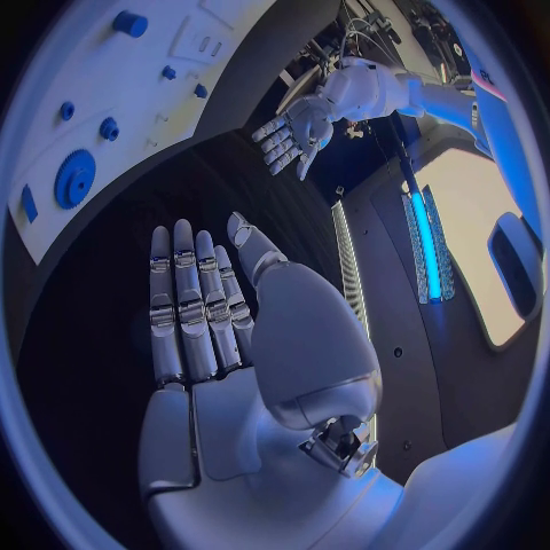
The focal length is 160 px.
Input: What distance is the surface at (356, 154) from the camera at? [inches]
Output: Depth: 83.8 in.
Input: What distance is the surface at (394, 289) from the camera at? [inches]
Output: Depth: 47.1 in.
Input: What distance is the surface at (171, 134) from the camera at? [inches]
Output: Depth: 9.0 in.
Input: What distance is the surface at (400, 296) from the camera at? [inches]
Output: Depth: 44.4 in.
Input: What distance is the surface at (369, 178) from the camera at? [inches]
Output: Depth: 87.6 in.
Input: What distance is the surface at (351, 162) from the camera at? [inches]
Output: Depth: 87.0 in.
